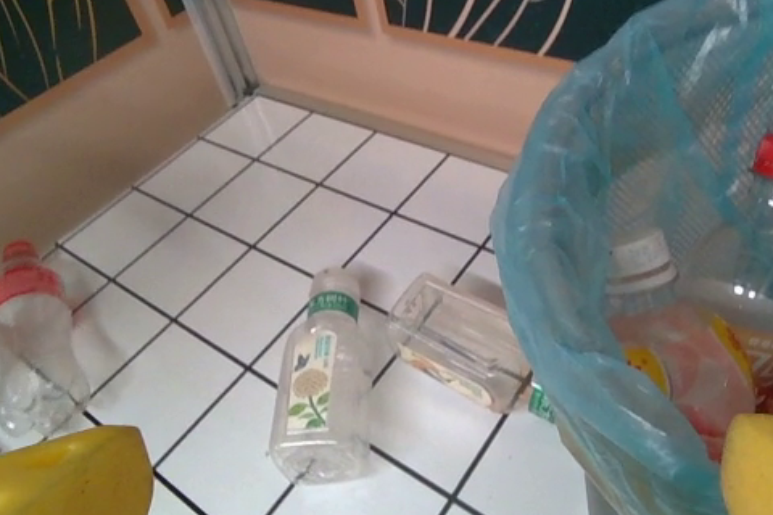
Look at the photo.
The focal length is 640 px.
<question>Judging from the image, how far is the light-blue bag at (646, 137) from the red-capped bottle at (749, 271)?
A) 7.0 inches
B) 4.3 inches</question>
<answer>B) 4.3 inches</answer>
<question>Width of the white-capped bottle at (319, 422) please.
A) 2.4 inches
B) 1.1 inches
C) 5.0 inches</question>
<answer>A) 2.4 inches</answer>
<question>Determine the length of the white-capped bottle at (319, 422).
A) 6.3 inches
B) 17.6 inches
C) 29.4 inches
D) 10.5 inches</question>
<answer>A) 6.3 inches</answer>
<question>between the red-capped bottle at (749, 271) and the light-blue bag at (646, 137) which is further from camera
A) the red-capped bottle
B) the light-blue bag</question>
<answer>A) the red-capped bottle</answer>
